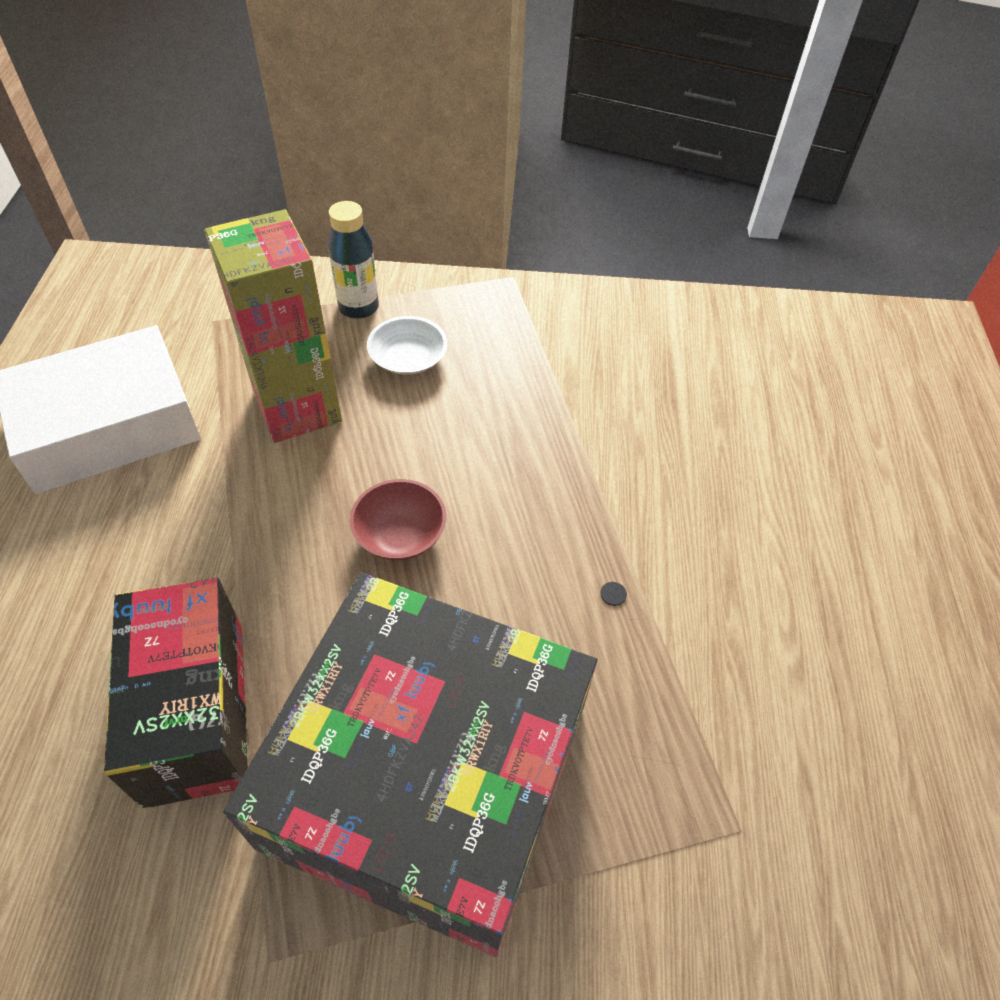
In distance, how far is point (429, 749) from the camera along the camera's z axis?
1.638 ft

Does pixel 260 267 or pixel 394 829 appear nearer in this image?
pixel 394 829

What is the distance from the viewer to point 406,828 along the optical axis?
472 mm

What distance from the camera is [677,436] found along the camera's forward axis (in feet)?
2.526

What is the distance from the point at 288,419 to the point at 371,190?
1.130 meters

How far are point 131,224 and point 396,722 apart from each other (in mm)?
2114

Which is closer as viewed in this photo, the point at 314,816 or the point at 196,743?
the point at 314,816

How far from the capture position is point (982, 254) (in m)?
2.239

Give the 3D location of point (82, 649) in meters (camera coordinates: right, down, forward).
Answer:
(-0.315, 0.113, 0.628)

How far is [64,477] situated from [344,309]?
306 millimetres

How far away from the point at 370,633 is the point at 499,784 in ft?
0.421

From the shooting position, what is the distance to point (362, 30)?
4.770ft

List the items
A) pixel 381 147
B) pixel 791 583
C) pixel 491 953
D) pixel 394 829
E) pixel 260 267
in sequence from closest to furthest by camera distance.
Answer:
pixel 394 829 → pixel 491 953 → pixel 260 267 → pixel 791 583 → pixel 381 147

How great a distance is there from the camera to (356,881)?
1.600ft

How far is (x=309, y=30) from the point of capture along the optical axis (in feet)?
4.791

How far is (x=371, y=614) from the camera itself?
0.551 metres

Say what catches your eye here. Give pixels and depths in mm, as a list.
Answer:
- bottle (352, 261): 792 mm
- box (417, 760): 495 mm

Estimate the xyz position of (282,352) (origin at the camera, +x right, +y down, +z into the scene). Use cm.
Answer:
(-17.6, -11.9, 67.3)
